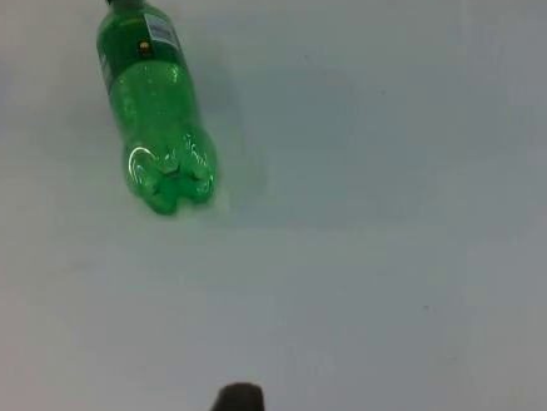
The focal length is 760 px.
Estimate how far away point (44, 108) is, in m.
0.592
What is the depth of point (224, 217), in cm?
51.5
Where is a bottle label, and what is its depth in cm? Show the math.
Pixel: (145, 36)
Endpoints: (100, 59), (175, 36)
Size in pixels = √((175 − 100)² + (59 − 36)²) = 78 px
Physical size ≈ 5.6 cm
Distance from the camera = focal length × physical size ÷ size in pixels = 760 × 5.6 ÷ 78 = 54.6 cm
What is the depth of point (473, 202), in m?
0.514
